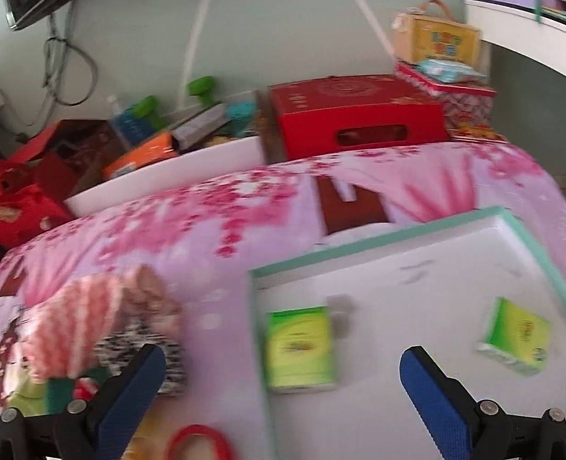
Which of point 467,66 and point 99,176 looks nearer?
point 467,66

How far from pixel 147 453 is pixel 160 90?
2.466 ft

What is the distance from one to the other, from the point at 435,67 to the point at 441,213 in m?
0.407

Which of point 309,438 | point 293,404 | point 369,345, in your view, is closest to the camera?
point 309,438

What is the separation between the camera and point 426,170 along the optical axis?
1.179 ft

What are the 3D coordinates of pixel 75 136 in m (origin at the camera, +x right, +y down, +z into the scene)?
(-0.489, -0.242, 0.516)

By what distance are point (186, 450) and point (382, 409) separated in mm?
156

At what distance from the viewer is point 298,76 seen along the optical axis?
653 millimetres

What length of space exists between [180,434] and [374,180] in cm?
35.9

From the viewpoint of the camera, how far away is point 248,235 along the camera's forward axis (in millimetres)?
327

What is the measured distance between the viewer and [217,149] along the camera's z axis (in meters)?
0.438

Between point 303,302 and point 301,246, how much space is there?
73 millimetres

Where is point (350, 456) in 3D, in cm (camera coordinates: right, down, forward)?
(4.9, 15.6, 14.6)

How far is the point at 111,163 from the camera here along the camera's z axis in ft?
2.077

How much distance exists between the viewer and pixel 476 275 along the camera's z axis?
0.752ft

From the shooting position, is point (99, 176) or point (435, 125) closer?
point (435, 125)

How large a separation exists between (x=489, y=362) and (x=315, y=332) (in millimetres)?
154

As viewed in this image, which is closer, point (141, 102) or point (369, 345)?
point (369, 345)

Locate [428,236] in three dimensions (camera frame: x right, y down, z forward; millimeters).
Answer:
(147, 3, 260)

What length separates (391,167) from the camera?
374mm

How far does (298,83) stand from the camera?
621 millimetres

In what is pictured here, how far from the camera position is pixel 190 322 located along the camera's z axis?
0.828 ft

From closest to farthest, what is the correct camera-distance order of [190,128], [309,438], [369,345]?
[309,438] < [369,345] < [190,128]
